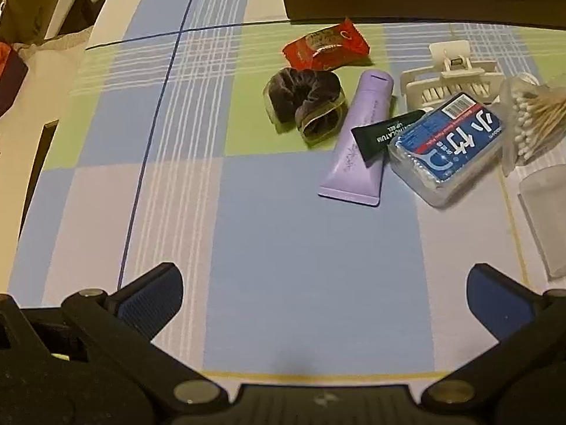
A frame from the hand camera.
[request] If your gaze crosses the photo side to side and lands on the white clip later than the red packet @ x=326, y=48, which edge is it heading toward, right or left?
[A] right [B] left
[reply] A
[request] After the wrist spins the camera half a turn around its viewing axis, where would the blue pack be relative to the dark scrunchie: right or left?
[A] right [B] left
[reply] B
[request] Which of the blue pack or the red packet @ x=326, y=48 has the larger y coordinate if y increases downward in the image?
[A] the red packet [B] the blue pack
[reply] B
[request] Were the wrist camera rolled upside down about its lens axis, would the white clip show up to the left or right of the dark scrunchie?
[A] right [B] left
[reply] B
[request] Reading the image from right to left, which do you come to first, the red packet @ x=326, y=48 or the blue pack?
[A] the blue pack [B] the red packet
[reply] A
